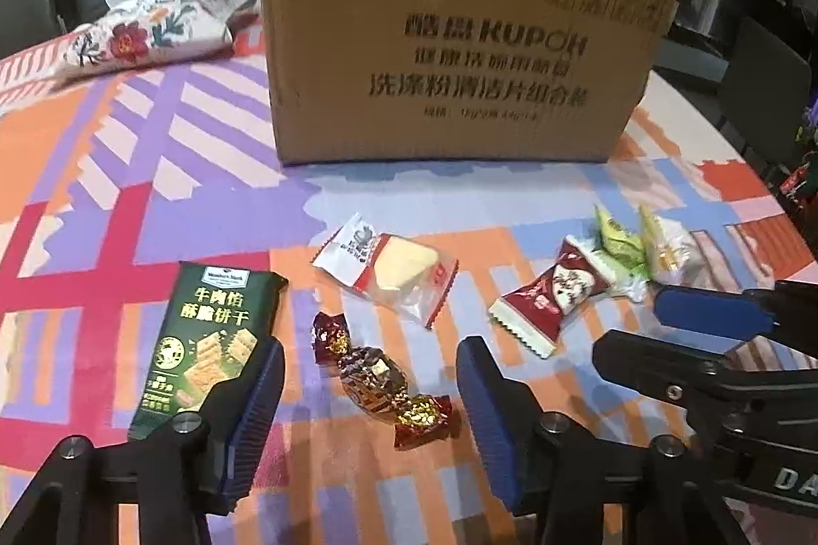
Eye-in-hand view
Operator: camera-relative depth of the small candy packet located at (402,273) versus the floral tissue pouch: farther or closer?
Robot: closer
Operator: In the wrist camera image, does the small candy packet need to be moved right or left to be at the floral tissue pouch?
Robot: left
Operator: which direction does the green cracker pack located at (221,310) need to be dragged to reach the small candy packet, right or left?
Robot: right
